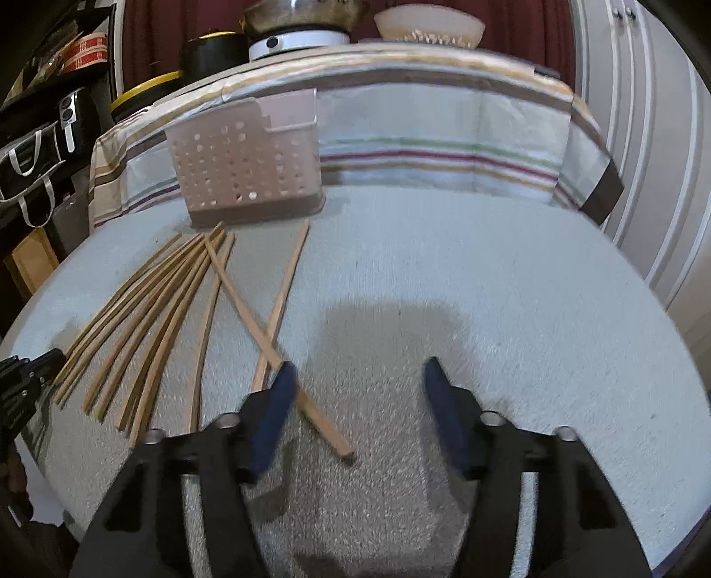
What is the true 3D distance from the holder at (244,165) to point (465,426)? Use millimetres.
About 307 mm

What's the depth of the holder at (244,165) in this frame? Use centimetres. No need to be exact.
About 26 cm

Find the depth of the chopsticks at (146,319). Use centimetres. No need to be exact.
About 17 cm

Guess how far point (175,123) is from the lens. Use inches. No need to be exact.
About 8 in

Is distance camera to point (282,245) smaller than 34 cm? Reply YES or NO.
YES

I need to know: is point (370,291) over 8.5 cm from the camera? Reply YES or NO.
YES

